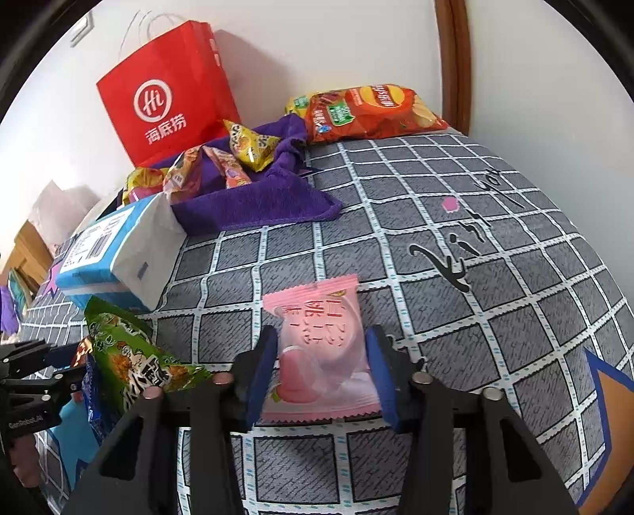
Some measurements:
(1) What's the range from the camera to the surface at <520, 374>?
Solution: approximately 8.3 cm
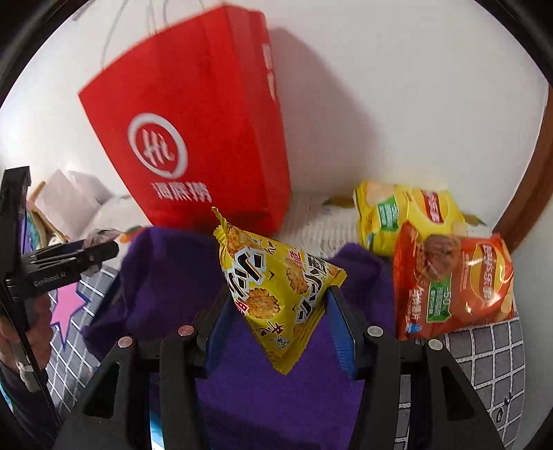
(2) What's the range from the camera to the surface at <293, 349>?
Solution: approximately 9.9 cm
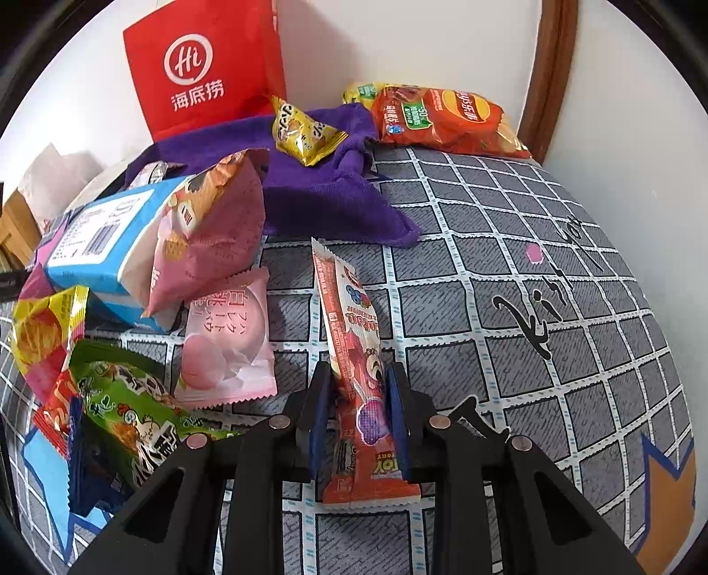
(3) What's the range from the camera to the surface at <378, 143>?
Solution: approximately 25.5 cm
